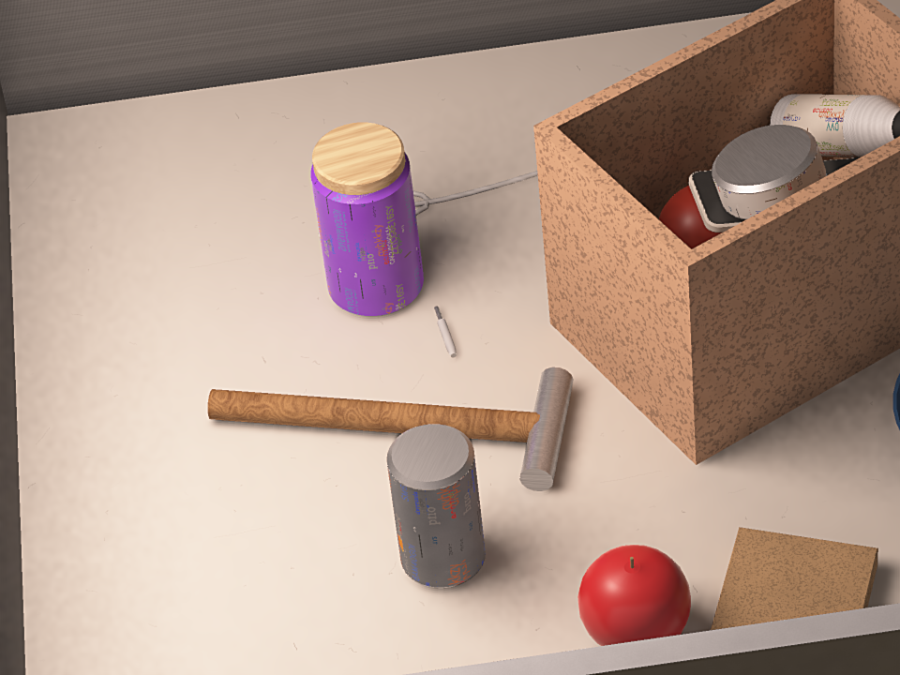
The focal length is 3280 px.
The can @ (436, 505) is how far from the camera?
=> 2.45 m
Please determine how far apart the plug @ (445, 333) and the can @ (436, 505) are.
=> 0.29 m
the depth at the box @ (792, 578)?
=> 2.47 m
Straight-line distance, the box @ (792, 578) to the hammer @ (408, 415)?
=> 0.35 m
Work out how far the spot at (127, 594) is from the spot at (375, 305).
=> 0.34 m
what is distance of the plug @ (445, 333) to the camera
=> 2.70 m
Depth to the hammer @ (408, 415), please.
=> 2.62 m
